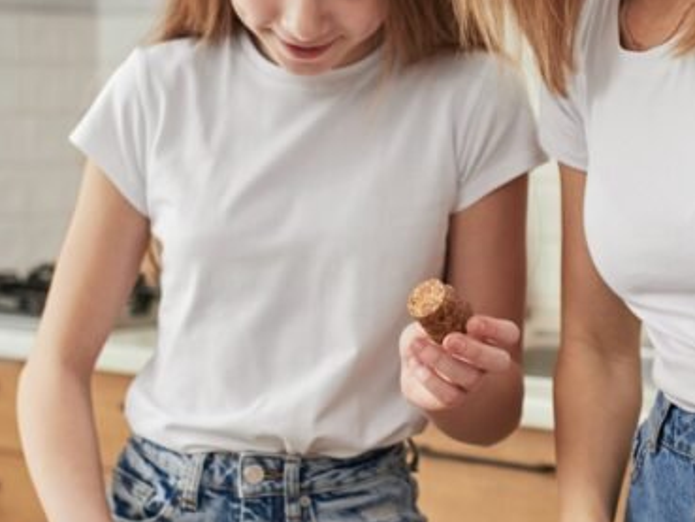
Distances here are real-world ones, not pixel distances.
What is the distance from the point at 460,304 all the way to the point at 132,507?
415mm

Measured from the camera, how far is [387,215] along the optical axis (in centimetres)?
142

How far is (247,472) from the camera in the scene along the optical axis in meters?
1.40

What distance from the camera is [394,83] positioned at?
1446 millimetres

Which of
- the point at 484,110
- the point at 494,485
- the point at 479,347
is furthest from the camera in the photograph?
the point at 494,485

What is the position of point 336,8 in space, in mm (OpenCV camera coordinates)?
(-8, -191, 1360)

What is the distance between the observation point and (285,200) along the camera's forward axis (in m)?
1.44

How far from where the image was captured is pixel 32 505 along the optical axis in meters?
2.95

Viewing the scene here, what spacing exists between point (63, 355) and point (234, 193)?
191 millimetres

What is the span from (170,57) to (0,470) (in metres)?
1.65

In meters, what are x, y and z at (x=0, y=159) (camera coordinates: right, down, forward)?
(-0.66, -0.20, 3.51)

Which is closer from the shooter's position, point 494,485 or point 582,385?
point 582,385

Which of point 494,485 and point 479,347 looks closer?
point 479,347

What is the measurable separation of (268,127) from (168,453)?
28 centimetres

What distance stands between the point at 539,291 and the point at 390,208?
5.55ft

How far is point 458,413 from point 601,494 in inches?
6.4

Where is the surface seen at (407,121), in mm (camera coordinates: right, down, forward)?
(49, -112, 1433)

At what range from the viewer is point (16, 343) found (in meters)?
2.88

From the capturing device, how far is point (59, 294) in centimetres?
148

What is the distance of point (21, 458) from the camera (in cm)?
295

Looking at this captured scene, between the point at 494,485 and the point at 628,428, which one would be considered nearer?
the point at 628,428

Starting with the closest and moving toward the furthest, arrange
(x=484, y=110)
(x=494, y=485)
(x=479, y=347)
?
1. (x=479, y=347)
2. (x=484, y=110)
3. (x=494, y=485)

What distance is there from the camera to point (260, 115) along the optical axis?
1.46m
